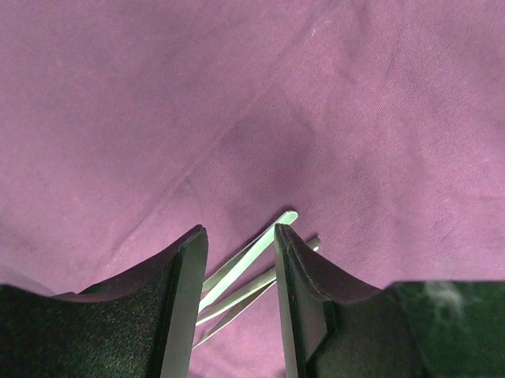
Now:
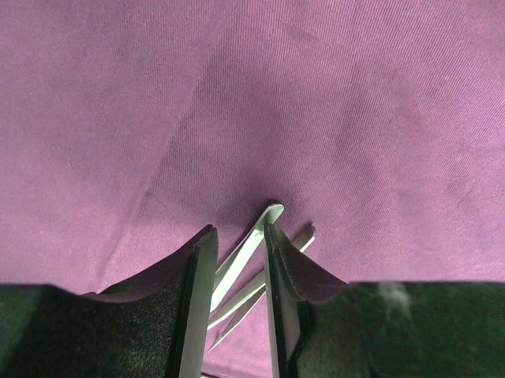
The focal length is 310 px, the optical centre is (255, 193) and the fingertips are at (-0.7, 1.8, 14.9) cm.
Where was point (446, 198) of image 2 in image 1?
[432, 234]
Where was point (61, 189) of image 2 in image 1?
[110, 161]
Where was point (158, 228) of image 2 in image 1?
[182, 215]
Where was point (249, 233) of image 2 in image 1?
[262, 233]
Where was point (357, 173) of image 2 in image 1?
[364, 197]
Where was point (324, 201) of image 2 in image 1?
[332, 217]
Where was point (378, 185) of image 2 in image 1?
[380, 210]
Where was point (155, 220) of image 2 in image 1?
[183, 206]
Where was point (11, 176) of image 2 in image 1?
[70, 141]
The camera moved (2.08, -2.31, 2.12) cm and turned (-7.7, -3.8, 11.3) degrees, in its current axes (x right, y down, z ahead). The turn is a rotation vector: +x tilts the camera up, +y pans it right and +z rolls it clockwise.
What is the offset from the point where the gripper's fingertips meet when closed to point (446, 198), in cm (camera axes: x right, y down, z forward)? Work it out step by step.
Same point in image 1: (432, 234)
Lens distortion: small
With the camera's turn undone = (432, 234) rotated by (7.7, 3.8, -11.3) degrees = (461, 154)
Parallax in y = 154 − 198 = -44 px
Pixels from centre = 154 − 193 = -39 px
Depth = (focal length × move down − pixels from centre × move ahead) / parallax = (310 × (-2.31) − (-39) × 2.12) / (-44) = (-716.1 − (-82.68)) / (-44) = -633.42 / (-44) = 14.4 cm
Right of the camera = (x − centre x) × depth / focal length = (446 − 255) × 14.4 / 310 = 8.9 cm
Down from the camera = (y − centre y) × depth / focal length = (198 − 193) × 14.4 / 310 = 0.2 cm
From the fingertips = (right, down, depth) − fingertips = (8.9, 0.2, 14.4) − (-0.7, 1.8, 14.9) = (9.6, -1.6, -0.5) cm
If I closed now, would that point be between the fingertips? no
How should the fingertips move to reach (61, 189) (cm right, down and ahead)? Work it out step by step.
Same point in image 1: (110, 161)
Lens distortion: small
With the camera's turn undone = (110, 161) rotated by (7.7, 3.8, -11.3) degrees = (125, 147)
Parallax in x = 125 − 61 = 64 px
Pixels from centre = 125 − 255 = -130 px
Depth = (focal length × move right − pixels from centre × move ahead) / parallax = (310 × 2.08 − (-130) × 2.12) / 64 = (644.8 − (-275.6)) / 64 = 920.4 / 64 = 14.4 cm
Right of the camera = (x − centre x) × depth / focal length = (61 − 255) × 14.4 / 310 = -9.0 cm
Down from the camera = (y − centre y) × depth / focal length = (189 − 193) × 14.4 / 310 = -0.2 cm
From the fingertips = (right, down, depth) − fingertips = (-9.0, -0.2, 14.4) − (-0.7, 1.8, 14.9) = (-8.3, -2.0, -0.5) cm
If I closed now, would that point be between the fingertips? no
